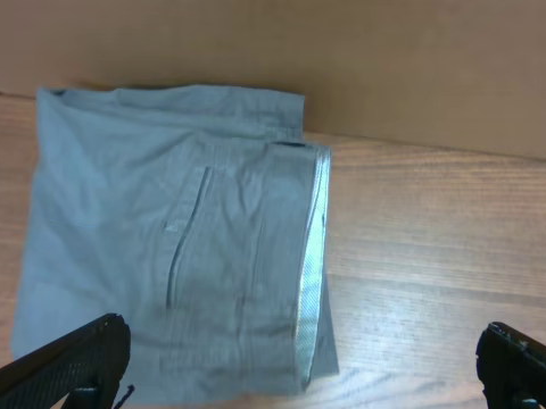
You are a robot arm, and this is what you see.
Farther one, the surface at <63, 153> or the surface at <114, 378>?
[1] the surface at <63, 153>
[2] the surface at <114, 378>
1
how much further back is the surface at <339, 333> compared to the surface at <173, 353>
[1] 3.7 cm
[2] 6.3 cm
2
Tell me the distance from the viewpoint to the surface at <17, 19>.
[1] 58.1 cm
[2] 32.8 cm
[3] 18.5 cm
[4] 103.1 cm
2
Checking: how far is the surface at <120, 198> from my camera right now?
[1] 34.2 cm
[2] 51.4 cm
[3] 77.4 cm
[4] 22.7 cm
1
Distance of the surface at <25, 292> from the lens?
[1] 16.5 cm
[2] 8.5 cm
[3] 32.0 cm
3
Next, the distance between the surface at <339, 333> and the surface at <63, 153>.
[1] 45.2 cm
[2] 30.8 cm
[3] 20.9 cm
2
